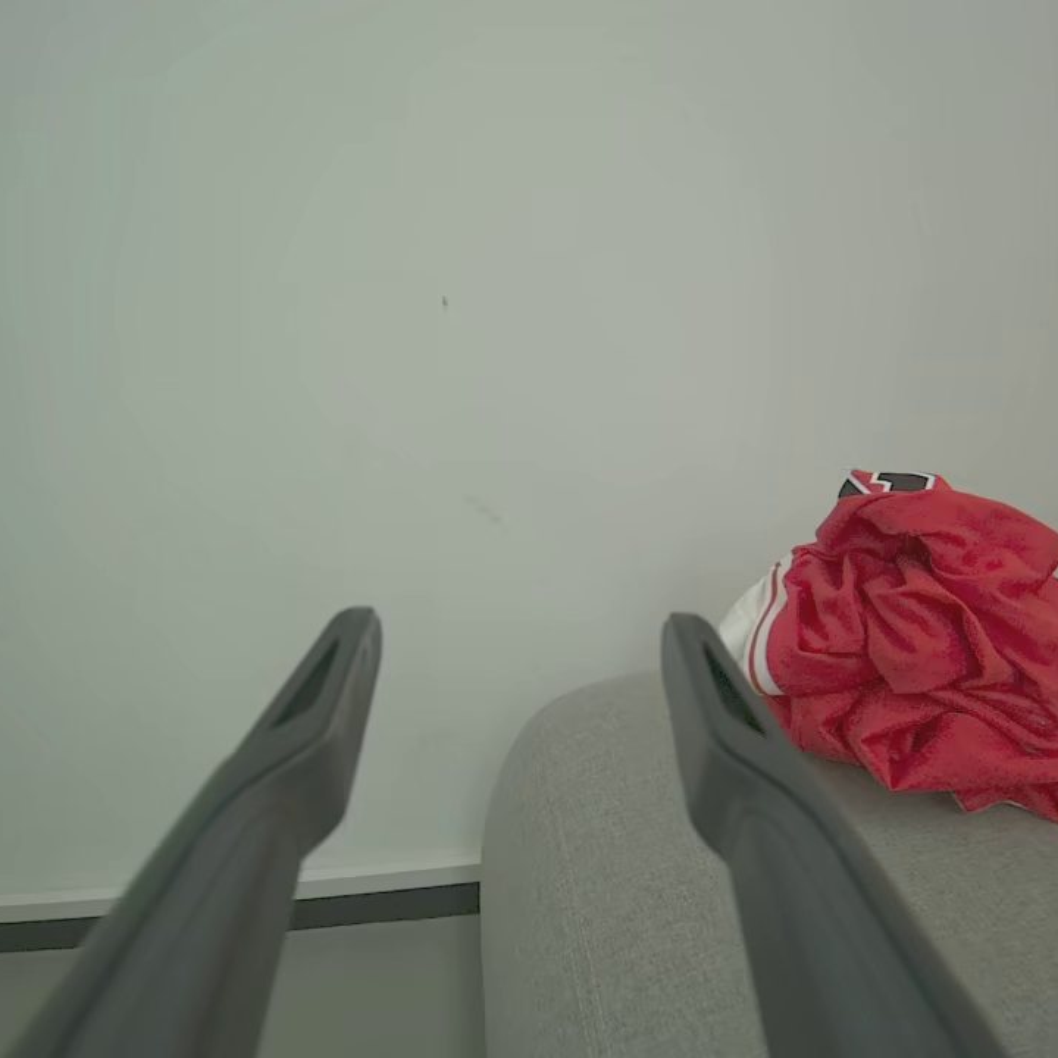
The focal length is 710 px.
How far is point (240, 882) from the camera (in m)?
0.067
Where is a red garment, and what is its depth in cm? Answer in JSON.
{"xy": [947, 666], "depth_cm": 31.2}
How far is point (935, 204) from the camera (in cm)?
54.1
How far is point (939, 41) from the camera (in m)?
0.503
